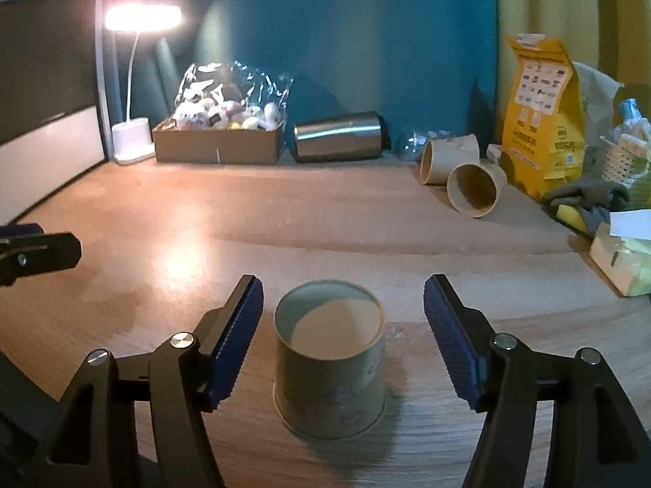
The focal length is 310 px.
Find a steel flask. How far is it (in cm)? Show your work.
Pixel: (338, 135)
Edges: (295, 143), (387, 133)
Size in the image = √((387 − 295)² + (143 − 133)²) = 93 px
Actual size ≈ 16.5 cm
Depth = focal length × actual size ÷ size in the image = 310 × 16.5 ÷ 93 = 55.0 cm
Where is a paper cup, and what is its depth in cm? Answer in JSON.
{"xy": [330, 354], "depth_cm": 12.0}
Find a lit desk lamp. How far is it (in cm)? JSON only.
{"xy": [143, 18], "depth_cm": 41.4}
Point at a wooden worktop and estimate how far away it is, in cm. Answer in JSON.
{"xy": [247, 231], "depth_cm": 34.7}
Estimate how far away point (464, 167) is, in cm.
39.3
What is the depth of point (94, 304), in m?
0.208
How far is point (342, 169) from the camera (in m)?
0.538
